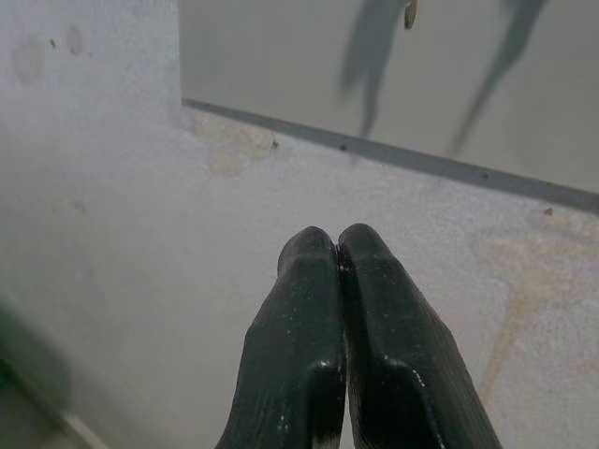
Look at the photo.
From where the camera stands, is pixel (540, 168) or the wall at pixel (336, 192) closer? Going with pixel (540, 168).
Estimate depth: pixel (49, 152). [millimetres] 457 mm.
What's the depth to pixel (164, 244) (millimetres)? Its depth is about 387 mm.
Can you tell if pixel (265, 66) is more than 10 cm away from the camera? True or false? true
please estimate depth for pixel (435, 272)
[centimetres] That's 23.3 cm.
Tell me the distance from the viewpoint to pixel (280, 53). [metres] That's 0.237 m.
